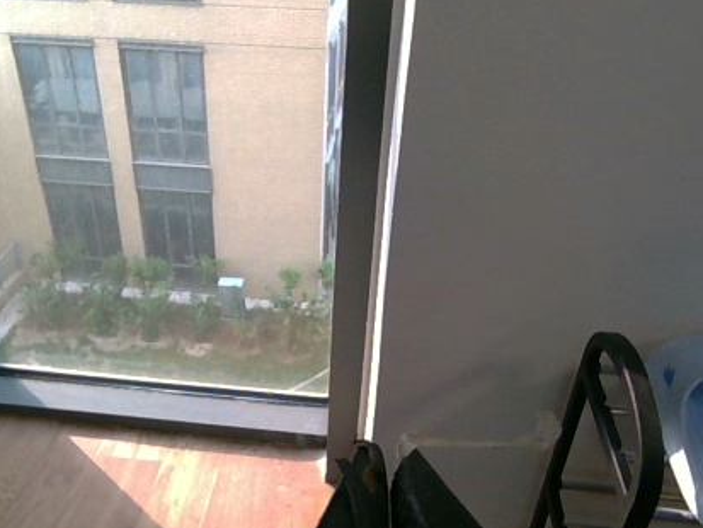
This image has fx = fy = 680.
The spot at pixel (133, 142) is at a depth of nine hundred fifty-six millimetres.
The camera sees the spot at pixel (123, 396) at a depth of one thousand one hundred eighty millimetres.
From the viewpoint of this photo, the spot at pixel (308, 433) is one thousand one hundred seventeen millimetres away.
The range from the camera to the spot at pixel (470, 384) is six hundred sixty-four millimetres.
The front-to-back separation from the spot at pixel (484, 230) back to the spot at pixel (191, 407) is five hundred sixty-one millimetres.
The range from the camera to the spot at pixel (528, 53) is five hundred thirty-two millimetres.
